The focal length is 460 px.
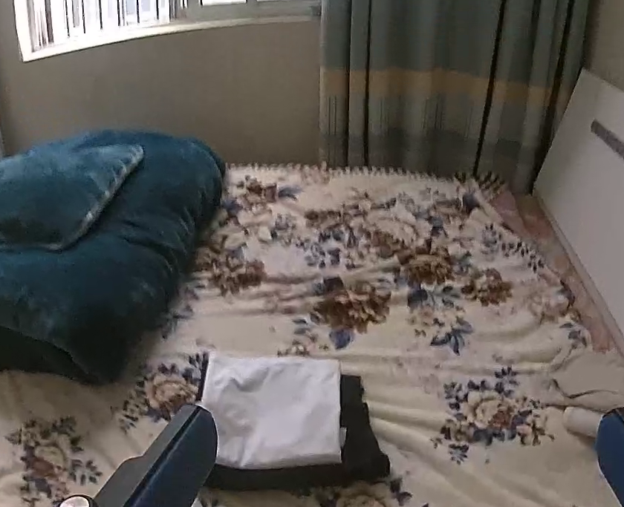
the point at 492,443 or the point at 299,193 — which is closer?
the point at 492,443

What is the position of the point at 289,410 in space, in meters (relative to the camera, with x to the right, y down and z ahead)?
(-0.042, 0.247, 0.706)

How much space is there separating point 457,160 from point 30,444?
5.061 feet

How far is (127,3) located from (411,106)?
1.29 meters

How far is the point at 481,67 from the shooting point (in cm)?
137.1

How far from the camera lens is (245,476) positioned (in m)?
0.65

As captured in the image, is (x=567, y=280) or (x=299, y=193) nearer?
(x=567, y=280)

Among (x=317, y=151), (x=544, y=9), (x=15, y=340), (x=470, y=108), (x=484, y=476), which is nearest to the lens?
(x=484, y=476)

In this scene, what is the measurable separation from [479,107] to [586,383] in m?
1.05

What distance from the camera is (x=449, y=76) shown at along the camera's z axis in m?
1.44

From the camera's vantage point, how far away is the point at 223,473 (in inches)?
25.78

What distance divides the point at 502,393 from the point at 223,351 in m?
0.54

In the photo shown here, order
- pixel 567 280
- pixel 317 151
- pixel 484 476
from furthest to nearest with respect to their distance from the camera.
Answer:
pixel 317 151, pixel 567 280, pixel 484 476

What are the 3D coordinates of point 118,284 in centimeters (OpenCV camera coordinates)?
(-37.7, 5.6, 83.5)

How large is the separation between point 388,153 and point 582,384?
3.635 ft

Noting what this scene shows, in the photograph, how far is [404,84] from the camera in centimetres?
146.4

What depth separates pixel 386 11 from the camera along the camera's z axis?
1305mm

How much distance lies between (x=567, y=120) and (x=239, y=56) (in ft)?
3.78

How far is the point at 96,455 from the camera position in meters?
0.70

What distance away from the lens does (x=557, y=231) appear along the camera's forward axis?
127.4 cm

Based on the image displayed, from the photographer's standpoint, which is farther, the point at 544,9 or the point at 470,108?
the point at 470,108

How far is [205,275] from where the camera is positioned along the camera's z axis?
1.08 m

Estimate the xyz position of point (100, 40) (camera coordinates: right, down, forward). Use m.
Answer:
(-0.890, -0.839, 1.573)
